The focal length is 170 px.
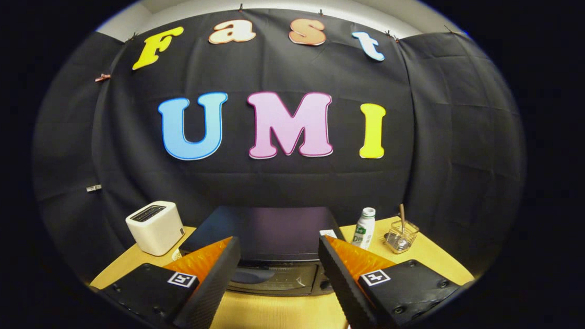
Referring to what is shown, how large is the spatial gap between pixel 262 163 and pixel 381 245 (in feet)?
1.972

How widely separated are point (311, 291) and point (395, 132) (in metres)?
0.936

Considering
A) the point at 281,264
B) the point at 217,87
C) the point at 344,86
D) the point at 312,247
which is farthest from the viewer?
the point at 344,86

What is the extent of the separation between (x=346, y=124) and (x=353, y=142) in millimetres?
102

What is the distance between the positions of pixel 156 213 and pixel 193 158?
322 millimetres

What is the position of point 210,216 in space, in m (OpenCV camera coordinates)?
(-0.211, 0.155, 0.388)

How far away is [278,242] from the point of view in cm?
29.1

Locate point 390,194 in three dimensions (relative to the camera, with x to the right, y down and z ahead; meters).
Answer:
(0.576, 0.194, 0.875)

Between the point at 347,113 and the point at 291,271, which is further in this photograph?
the point at 347,113

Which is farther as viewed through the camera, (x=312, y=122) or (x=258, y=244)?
(x=312, y=122)

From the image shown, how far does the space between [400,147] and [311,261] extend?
2.948 ft

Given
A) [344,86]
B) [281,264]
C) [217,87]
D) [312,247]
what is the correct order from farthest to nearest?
1. [344,86]
2. [217,87]
3. [312,247]
4. [281,264]

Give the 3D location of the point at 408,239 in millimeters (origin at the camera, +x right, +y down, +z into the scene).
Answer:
(406, 291, 428)

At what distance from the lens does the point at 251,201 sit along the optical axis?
0.715 metres

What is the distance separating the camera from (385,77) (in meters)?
0.770

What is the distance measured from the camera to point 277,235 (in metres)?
0.316

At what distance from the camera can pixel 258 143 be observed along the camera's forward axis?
694mm

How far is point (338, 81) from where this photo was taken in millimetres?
727

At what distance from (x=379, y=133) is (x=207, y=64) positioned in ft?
3.087

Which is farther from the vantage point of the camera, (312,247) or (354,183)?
(354,183)

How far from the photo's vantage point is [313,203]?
77.4cm

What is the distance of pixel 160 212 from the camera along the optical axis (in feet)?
1.347

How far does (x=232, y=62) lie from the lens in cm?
62.1
